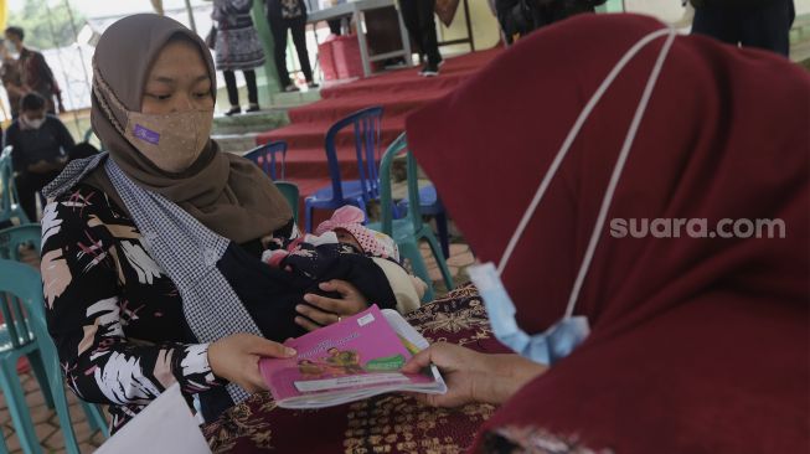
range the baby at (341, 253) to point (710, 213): 1.1 metres
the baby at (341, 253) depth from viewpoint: 2.5 metres
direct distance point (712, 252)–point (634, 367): 0.2 metres
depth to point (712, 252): 1.5 metres
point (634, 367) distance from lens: 1.4 metres
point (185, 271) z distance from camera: 2.3 metres
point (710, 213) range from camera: 1.5 metres
